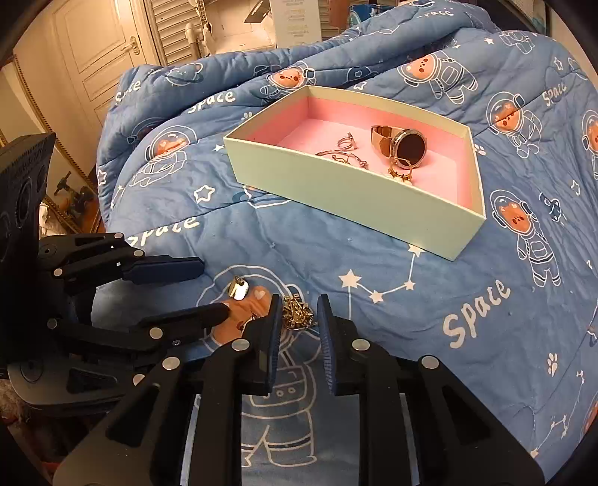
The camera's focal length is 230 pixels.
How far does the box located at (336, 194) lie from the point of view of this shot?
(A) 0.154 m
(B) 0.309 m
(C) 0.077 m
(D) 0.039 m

(A)

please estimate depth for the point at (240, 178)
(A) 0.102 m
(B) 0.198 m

(B)

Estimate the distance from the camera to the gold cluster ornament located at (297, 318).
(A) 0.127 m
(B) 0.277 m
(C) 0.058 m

(A)

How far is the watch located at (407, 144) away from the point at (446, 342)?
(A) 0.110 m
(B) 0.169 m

(B)

